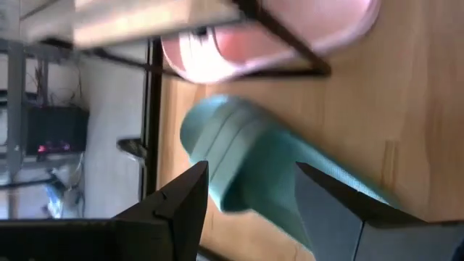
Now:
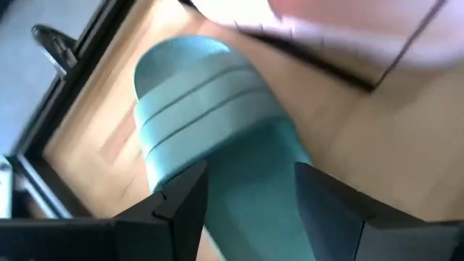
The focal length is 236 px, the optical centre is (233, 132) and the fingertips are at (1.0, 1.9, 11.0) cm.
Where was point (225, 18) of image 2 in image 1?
[215, 78]
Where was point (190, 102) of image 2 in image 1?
[215, 148]
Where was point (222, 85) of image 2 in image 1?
[229, 127]
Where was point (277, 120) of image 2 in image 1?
[271, 131]
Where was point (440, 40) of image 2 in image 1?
[345, 26]
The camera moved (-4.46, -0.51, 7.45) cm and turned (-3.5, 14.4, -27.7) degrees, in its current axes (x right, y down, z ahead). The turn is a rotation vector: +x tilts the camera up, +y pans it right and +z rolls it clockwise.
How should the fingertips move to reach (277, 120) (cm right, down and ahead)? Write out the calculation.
Same point in image 1: (271, 131)
Lens distortion: small
With the camera's turn undone = (271, 131) rotated by (3.5, -14.4, 27.7) degrees = (213, 121)
Disparity in x = 213 − 277 = -64 px
Pixels from centre = 213 − 233 = -20 px
Depth = (focal length × move right − pixels from centre × move ahead) / disparity = (236 × (-4.46) − (-20) × 7.45) / (-64) = (-1052.56 − (-149)) / (-64) = -903.56 / (-64) = 14.1 cm
Right of the camera = (x − centre x) × depth / focal length = (277 − 233) × 14.1 / 236 = 2.6 cm
Down from the camera = (y − centre y) × depth / focal length = (120 − 132) × 14.1 / 236 = -0.7 cm
From the fingertips = (right, down, depth) − fingertips = (2.6, -0.7, 14.1) − (1.0, 1.9, 11.0) = (1.6, -2.6, 3.1) cm
Would closing now pinch that exact spot? no
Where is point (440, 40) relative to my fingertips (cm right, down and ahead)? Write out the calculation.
Same point in image 1: (345, 26)
Lens distortion: small
With the camera's turn undone = (345, 26) rotated by (3.5, -14.4, 27.7) degrees = (318, 67)
Disparity in x = 318 − 440 = -122 px
Pixels from centre = 318 − 233 = 85 px
Depth = (focal length × move right − pixels from centre × move ahead) / disparity = (236 × (-4.46) − 85 × 7.45) / (-122) = (-1052.56 − 633.25) / (-122) = -1685.81 / (-122) = 13.8 cm
Right of the camera ≈ 12.3 cm
Down from the camera ≈ -5.5 cm
From the fingertips = (right, down, depth) − fingertips = (12.3, -5.5, 13.8) − (1.0, 1.9, 11.0) = (11.3, -7.4, 2.8) cm
Would closing now pinch that exact spot? no
